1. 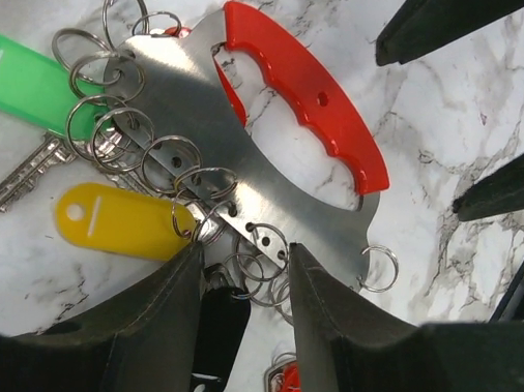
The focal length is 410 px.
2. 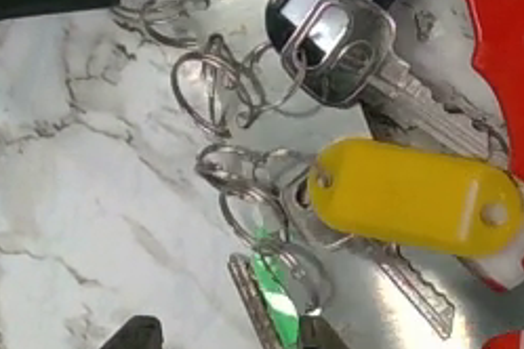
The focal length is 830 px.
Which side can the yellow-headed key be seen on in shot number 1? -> left
